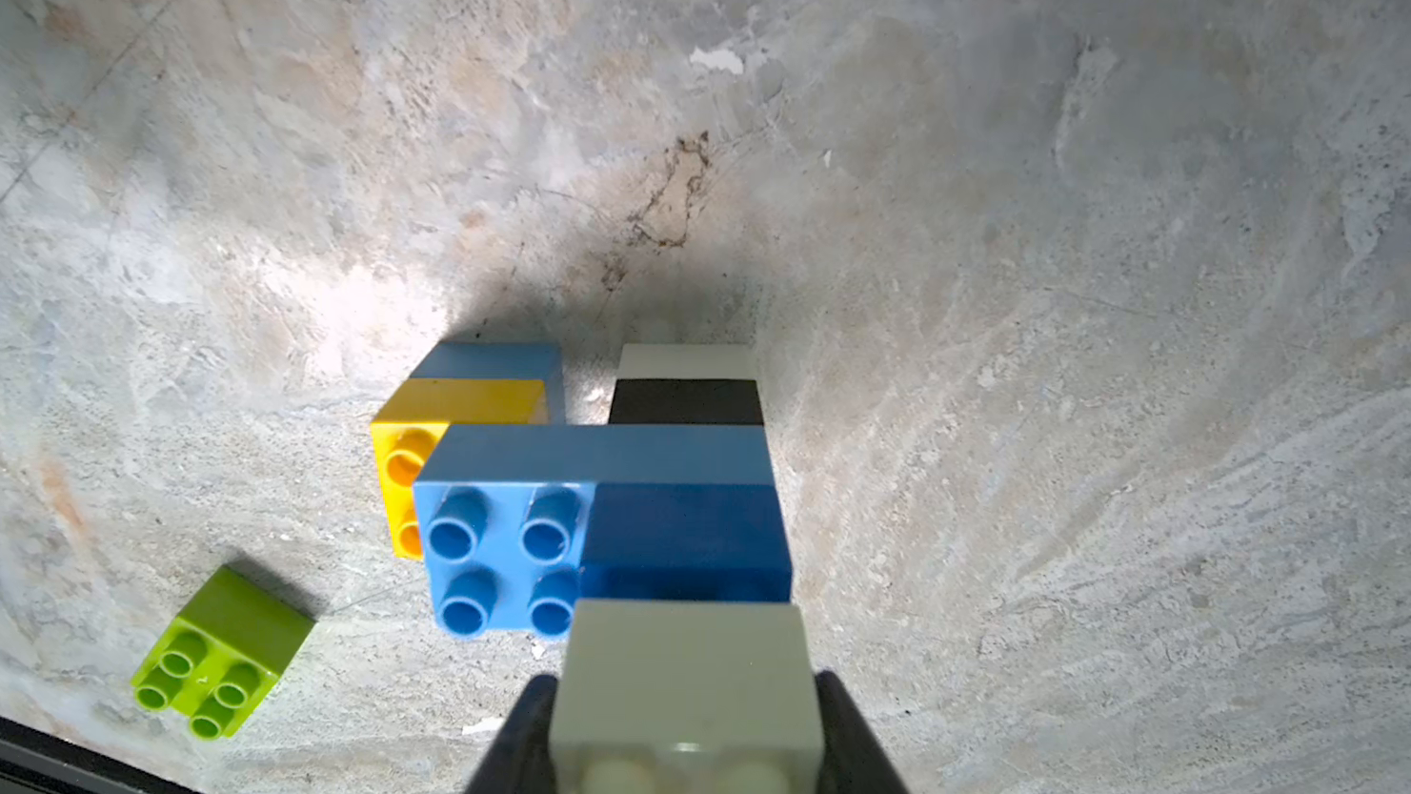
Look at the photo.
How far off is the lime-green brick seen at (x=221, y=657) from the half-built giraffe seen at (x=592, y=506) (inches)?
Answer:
The distance is about 6.0 in.
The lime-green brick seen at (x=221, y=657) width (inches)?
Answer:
I'd estimate 1.3 in.
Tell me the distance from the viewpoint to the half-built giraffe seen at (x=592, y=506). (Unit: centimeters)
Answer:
The half-built giraffe seen at (x=592, y=506) sits about 10.4 cm away.
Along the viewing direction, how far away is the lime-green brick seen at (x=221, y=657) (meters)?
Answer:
0.183 m or so.
